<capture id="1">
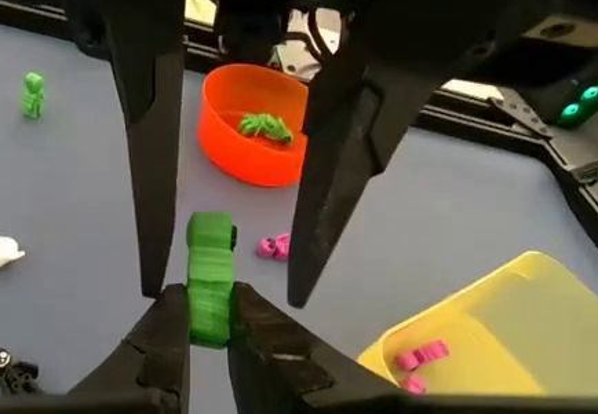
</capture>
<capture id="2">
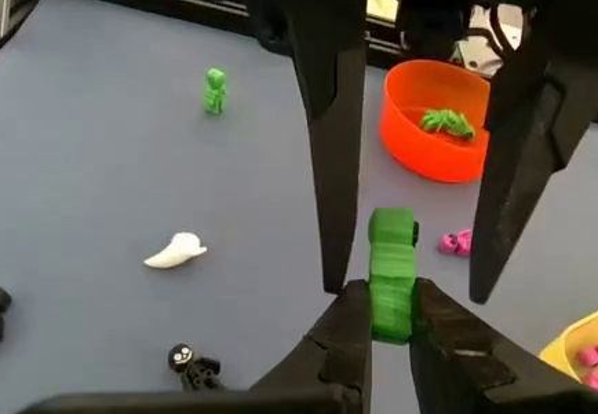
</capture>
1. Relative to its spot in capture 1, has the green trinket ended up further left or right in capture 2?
right
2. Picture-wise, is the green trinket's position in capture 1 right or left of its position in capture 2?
left
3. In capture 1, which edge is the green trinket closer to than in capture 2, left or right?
left
